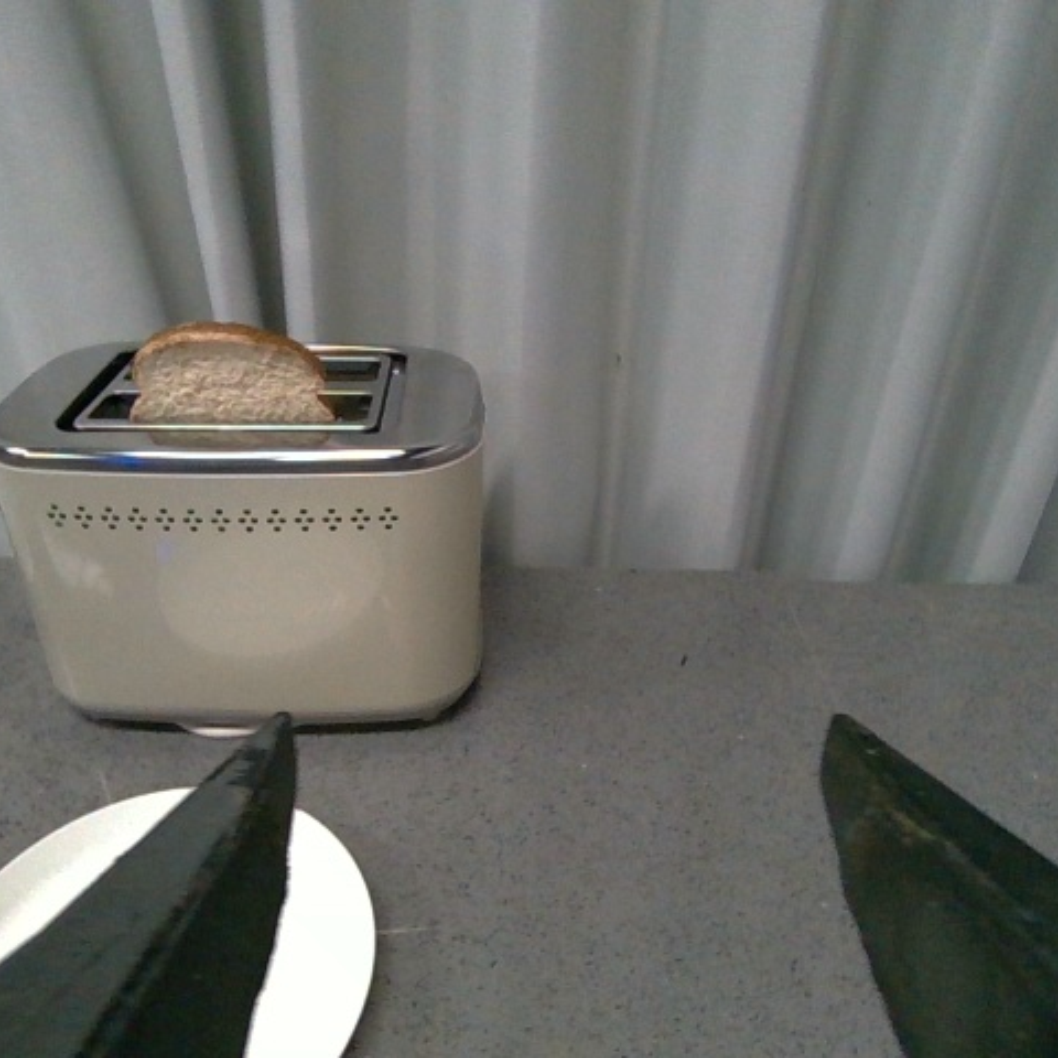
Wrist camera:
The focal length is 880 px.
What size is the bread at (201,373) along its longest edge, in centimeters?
Around 9.6 centimeters
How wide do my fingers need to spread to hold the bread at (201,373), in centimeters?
Around 4.9 centimeters
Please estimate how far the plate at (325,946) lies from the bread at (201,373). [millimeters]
Around 272 millimeters
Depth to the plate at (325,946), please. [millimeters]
Around 385 millimeters
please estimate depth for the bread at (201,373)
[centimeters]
Around 42.7 centimeters
